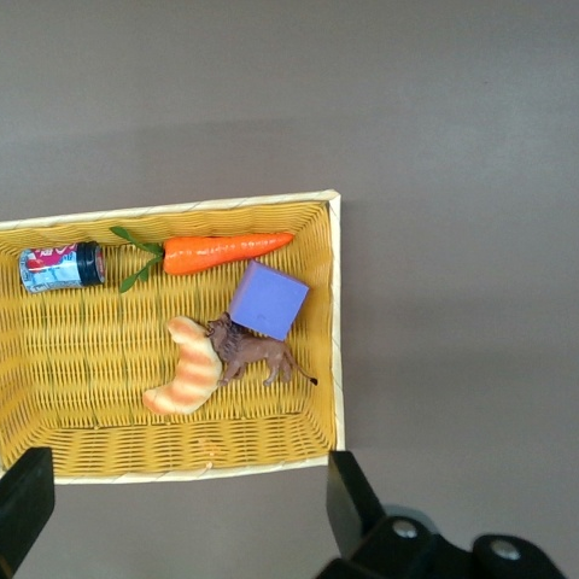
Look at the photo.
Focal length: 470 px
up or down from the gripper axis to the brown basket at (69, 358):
down
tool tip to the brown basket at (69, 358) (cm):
42.0
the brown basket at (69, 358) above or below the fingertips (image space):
above
